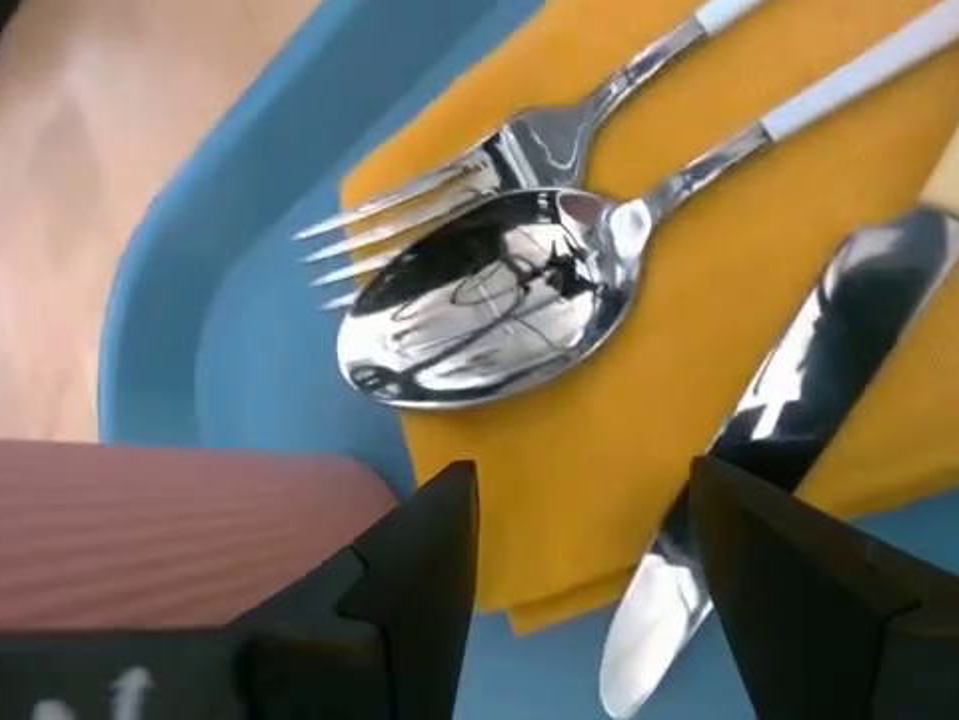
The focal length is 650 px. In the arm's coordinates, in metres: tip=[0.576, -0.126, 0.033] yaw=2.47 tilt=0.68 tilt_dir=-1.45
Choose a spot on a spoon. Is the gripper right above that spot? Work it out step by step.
Spoon: at (498, 301)
Going straight down, the gripper lands at: (603, 476)
Offset right in the image ≈ -0.017 m
Offset up in the image ≈ 0.033 m
Image right, in the arm's axes = (cos(yaw), sin(yaw)) = (cos(2.47), sin(2.47)) = (-0.783, 0.622)
Image up, in the arm's axes = (-sin(yaw), cos(yaw)) = (-0.622, -0.783)
Move = offset right × image right + offset up × image up = -0.017 × (-0.783, 0.622) + 0.033 × (-0.622, -0.783) = (-0.007, -0.036) m
New position = tip + move = (0.576, -0.126) + (-0.007, -0.036) = (0.569, -0.162) m
Distance to move = √((-0.007)² + (-0.036)²) = 0.037 m
Lined up (within 0.02 m)? 0.037 ≥ 0.02, so no
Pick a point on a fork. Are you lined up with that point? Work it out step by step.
Fork: at (528, 157)
Going straight down, the gripper lands at: (603, 476)
Offset right in the image ≈ -0.011 m
Offset up in the image ≈ 0.060 m
Image right, in the arm's axes = (cos(yaw), sin(yaw)) = (cos(2.47), sin(2.47)) = (-0.783, 0.622)
Image up, in the arm's axes = (-sin(yaw), cos(yaw)) = (-0.622, -0.783)
Move = offset right × image right + offset up × image up = -0.011 × (-0.783, 0.622) + 0.060 × (-0.622, -0.783) = (-0.029, -0.054) m
New position = tip + move = (0.576, -0.126) + (-0.029, -0.054) = (0.547, -0.180) m
Distance to move = √((-0.029)² + (-0.054)²) = 0.061 m
Lined up (within 0.02 m)? 0.061 ≥ 0.02, so no
